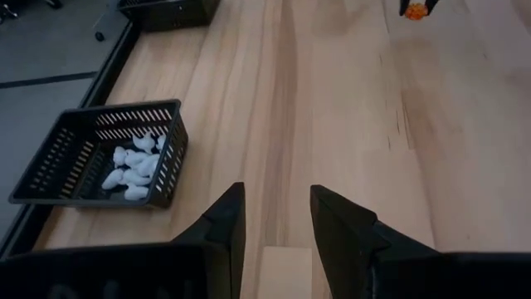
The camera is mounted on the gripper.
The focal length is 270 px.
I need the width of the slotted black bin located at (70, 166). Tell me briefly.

14.9 cm or so.

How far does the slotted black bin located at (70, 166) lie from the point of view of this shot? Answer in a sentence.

That's 30.3 cm.

